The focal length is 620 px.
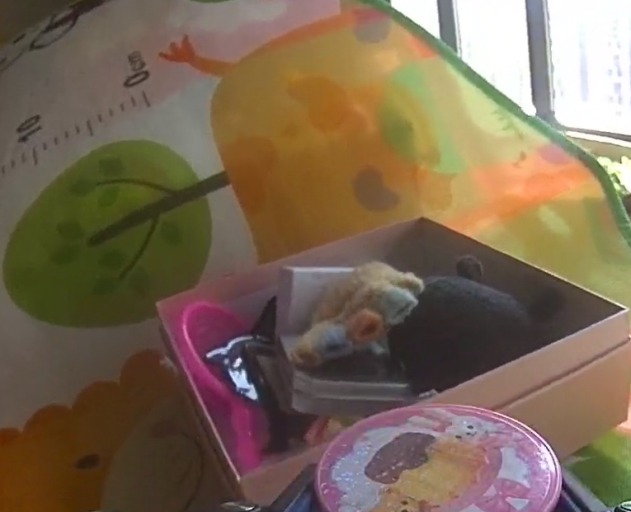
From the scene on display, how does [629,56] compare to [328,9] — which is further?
[629,56]

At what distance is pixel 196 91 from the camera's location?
481mm

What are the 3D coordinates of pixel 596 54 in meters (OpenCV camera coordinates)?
(1.186, -0.921, 2.408)

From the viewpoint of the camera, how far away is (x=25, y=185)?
0.448 metres

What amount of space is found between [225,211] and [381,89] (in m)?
0.169

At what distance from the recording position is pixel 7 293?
1.383ft

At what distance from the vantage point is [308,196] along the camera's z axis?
47.4 centimetres

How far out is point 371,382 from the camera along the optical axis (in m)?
0.291

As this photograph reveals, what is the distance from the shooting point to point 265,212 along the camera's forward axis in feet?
1.520

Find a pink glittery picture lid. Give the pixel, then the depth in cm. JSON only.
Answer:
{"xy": [435, 493], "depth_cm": 11.5}

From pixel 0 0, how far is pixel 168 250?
0.958 meters

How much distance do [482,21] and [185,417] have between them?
2.966m

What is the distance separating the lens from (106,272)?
434mm

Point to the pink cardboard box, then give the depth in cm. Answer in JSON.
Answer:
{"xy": [530, 380], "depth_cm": 24.8}

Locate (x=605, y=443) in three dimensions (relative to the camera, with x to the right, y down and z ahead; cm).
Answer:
(14.6, 9.5, 27.7)

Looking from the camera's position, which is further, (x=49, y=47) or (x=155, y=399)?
(x=49, y=47)

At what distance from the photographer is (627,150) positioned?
2.178 meters

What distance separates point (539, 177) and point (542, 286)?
0.241m

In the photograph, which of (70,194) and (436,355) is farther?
(70,194)
